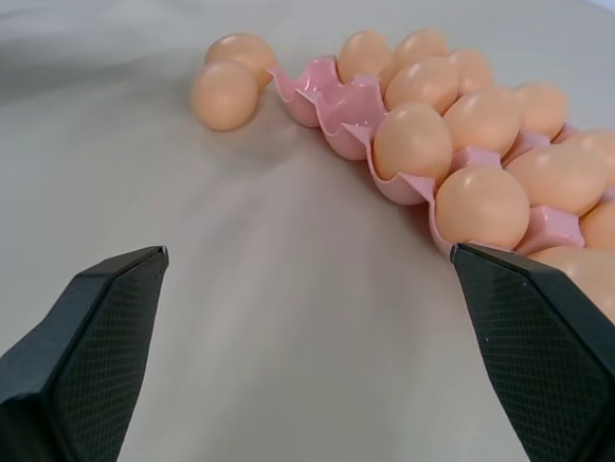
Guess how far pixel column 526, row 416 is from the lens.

Looks like 0.074 m.

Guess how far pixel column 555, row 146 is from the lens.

Looks like 0.191 m.

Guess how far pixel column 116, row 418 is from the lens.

Looks like 0.072 m.

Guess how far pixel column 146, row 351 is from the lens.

Looks like 0.088 m.

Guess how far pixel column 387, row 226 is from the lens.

Looks like 0.225 m.

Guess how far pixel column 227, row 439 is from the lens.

Looks like 0.140 m.

